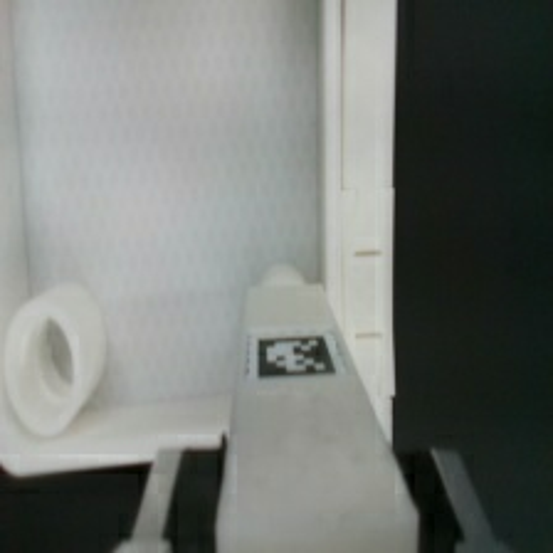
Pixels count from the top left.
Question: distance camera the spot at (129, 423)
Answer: 0.180 meters

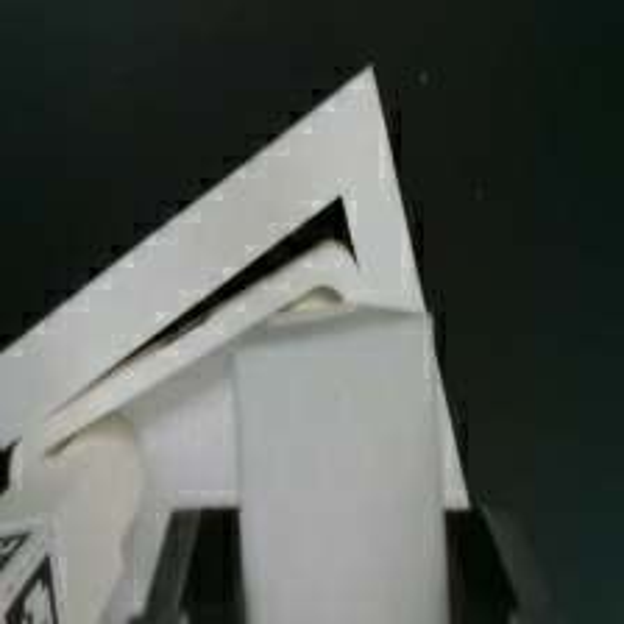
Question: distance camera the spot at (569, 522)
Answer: 0.214 meters

